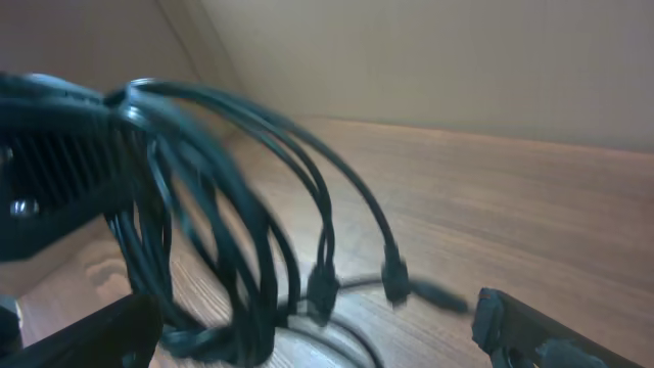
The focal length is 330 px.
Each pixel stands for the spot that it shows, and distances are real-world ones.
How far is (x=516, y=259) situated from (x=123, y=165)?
0.446 meters

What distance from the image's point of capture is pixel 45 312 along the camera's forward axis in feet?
2.211

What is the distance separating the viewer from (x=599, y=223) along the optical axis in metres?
0.415

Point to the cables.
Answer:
[204,215]

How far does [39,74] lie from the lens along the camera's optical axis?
2.347 ft

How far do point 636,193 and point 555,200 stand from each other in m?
0.090

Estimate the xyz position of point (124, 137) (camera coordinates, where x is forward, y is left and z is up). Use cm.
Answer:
(12.3, 7.5, 1.7)

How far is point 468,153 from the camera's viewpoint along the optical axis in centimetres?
59.7

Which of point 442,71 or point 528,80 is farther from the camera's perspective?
point 442,71

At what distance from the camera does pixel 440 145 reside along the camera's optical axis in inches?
25.25

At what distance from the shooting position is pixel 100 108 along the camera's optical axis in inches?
4.84

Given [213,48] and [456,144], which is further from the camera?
[213,48]

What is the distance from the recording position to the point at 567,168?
49.7 cm

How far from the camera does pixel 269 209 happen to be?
26.79 inches

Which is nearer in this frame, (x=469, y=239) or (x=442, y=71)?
(x=469, y=239)

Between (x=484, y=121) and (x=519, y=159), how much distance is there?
0.110 meters

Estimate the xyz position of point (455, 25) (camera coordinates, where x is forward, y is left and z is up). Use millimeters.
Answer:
(539, -216, 259)

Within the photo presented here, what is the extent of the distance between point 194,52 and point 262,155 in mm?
361
